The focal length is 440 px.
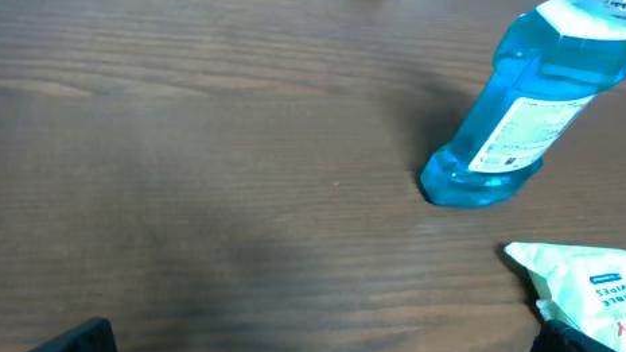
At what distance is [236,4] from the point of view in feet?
1.207

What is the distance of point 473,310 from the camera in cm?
23.3

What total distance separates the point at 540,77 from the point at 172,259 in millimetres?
195

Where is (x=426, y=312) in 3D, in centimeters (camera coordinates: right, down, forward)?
(6.0, 7.2, 22.7)

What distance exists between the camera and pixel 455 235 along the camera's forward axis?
262 mm

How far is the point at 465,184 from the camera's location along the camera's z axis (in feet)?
0.832

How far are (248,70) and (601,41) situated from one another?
8.55 inches

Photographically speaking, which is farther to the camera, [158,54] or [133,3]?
[133,3]

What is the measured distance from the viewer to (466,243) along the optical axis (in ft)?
0.852

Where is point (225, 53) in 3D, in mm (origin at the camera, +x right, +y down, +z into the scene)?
(-64, -90, 327)

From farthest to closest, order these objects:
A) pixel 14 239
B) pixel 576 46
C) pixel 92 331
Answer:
pixel 14 239, pixel 576 46, pixel 92 331

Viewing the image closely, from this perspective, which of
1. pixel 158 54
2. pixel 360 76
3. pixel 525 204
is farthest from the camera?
pixel 360 76

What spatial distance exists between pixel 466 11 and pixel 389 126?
20.4 centimetres

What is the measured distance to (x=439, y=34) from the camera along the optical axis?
1.312ft

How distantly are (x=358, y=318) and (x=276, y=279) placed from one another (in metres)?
0.046

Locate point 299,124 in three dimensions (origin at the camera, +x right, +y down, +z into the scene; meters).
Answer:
(-0.009, -0.034, 0.295)

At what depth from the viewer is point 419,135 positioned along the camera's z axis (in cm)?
31.1

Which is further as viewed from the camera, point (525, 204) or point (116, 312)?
point (525, 204)

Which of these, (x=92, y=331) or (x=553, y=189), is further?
(x=553, y=189)

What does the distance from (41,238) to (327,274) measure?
0.143 meters

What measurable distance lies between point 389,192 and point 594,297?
0.404ft

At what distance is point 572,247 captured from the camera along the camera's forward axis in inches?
9.82

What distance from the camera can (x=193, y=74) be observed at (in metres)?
0.306
